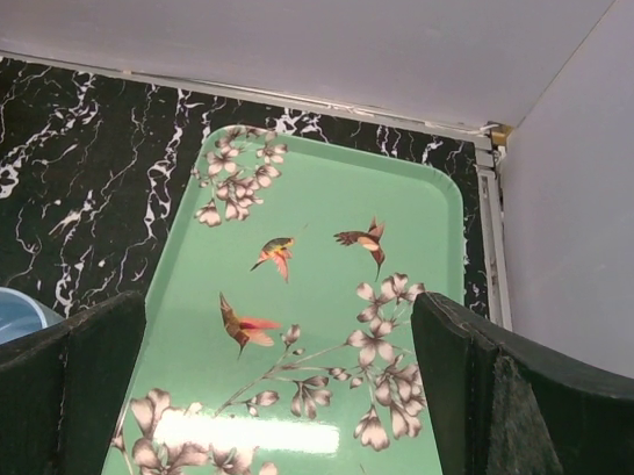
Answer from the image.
Q: Now find how far the spot at (474, 432) is from the spot at (547, 414). (in cm) Round it. Use a full sentence.
A: The actual distance between the spot at (547, 414) and the spot at (474, 432) is close to 3 centimetres.
Q: I'm checking: the spot at (547, 414) further than 3 centimetres from the camera? (Y/N)
A: Y.
Q: Work out how far the spot at (268, 18) is from the spot at (629, 112). (in cm) Round it. Use a full sentence.
A: The segment joining the spot at (268, 18) and the spot at (629, 112) has a length of 38 centimetres.
Q: Which object has the greater depth, the spot at (570, 318) or the spot at (268, 18)? Use a full sentence.
A: Of the spot at (570, 318) and the spot at (268, 18), the more remote from the camera is the spot at (268, 18).
Q: Say the depth of the spot at (418, 137). (in cm) Round it. Use a full sentence.
A: The spot at (418, 137) appears at a camera distance of 61 centimetres.
Q: Could you estimate how far the spot at (474, 432) is from the camera, in cm? Round it. Use a full sentence.
A: The distance from the camera to the spot at (474, 432) is 10 centimetres.
